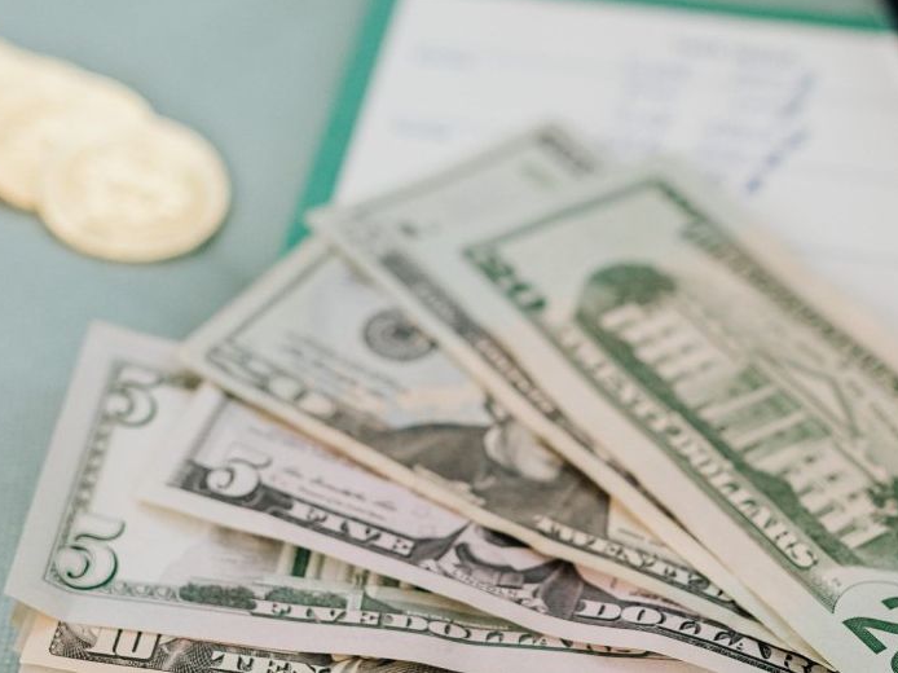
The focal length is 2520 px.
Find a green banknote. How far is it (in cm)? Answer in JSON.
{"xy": [423, 421], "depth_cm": 47.5}
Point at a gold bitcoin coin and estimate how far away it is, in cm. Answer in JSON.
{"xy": [136, 192], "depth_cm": 52.2}
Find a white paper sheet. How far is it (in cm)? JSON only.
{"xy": [757, 140], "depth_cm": 53.9}
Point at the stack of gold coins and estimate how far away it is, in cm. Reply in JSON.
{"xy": [40, 140], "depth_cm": 53.1}
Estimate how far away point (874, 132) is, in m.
0.540
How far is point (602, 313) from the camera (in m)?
0.496
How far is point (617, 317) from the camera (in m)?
0.495
